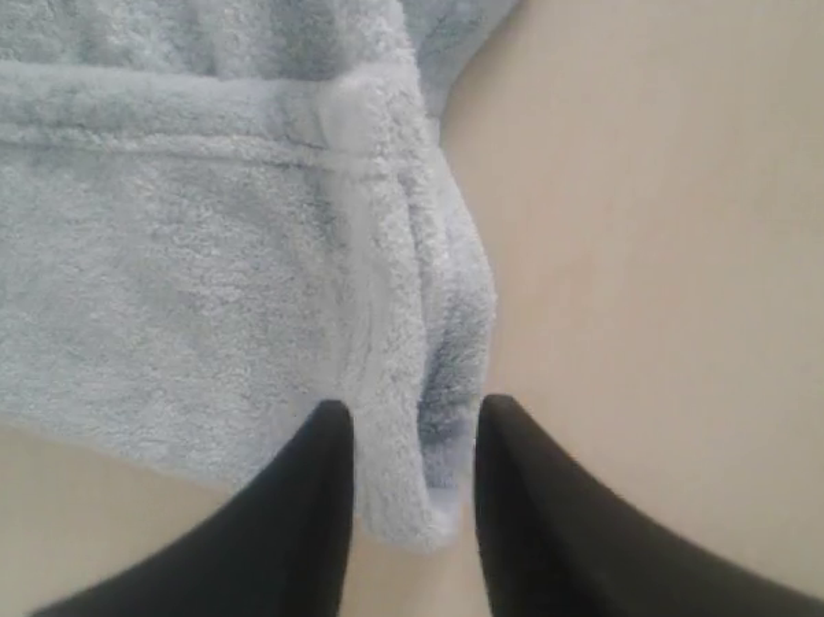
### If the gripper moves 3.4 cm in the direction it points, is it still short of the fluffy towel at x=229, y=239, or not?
Yes

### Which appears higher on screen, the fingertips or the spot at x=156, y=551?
The fingertips

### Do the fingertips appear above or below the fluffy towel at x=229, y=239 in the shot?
Below

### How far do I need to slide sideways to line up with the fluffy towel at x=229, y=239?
Left 5.3 cm

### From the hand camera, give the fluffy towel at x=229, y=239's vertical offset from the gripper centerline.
Up 2.1 cm

